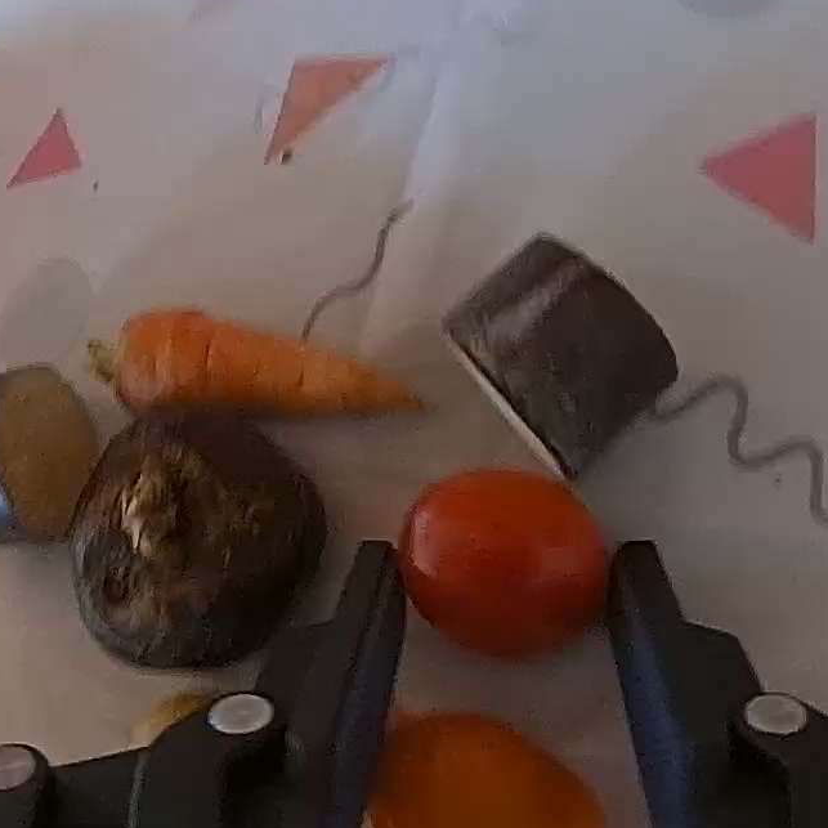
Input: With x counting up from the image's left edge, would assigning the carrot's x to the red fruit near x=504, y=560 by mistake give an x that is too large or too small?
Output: too small
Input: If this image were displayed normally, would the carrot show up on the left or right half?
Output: left
